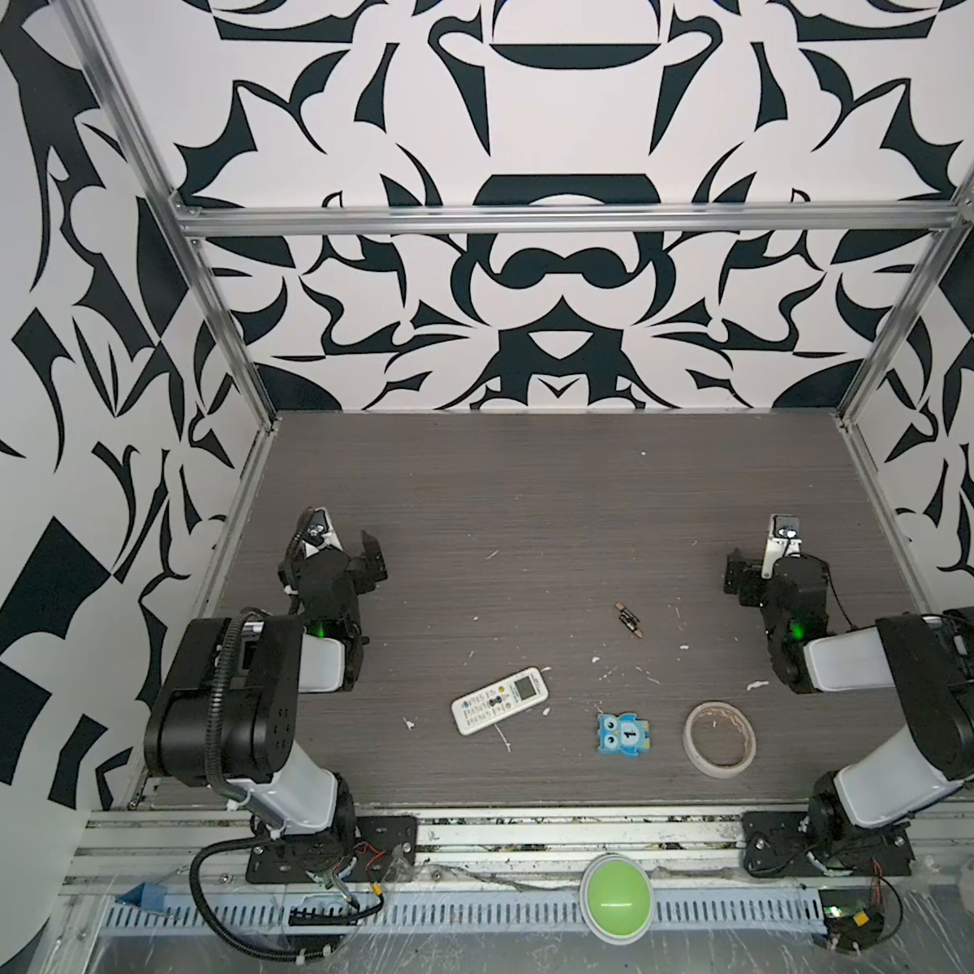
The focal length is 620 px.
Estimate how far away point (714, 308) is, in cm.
110.2
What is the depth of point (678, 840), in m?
0.77
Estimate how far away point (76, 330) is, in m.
0.76
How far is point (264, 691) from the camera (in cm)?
47.6
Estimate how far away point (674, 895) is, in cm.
72.5
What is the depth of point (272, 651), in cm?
50.1
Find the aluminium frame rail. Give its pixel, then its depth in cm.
(375, 214), 96.0 cm
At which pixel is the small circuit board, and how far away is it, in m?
(851, 920), 0.716 m
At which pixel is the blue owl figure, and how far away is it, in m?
(628, 733), 0.828 m
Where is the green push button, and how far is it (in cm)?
(617, 889), 71.0 cm
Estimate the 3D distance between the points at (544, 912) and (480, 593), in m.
0.43
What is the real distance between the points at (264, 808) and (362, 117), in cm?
84.4
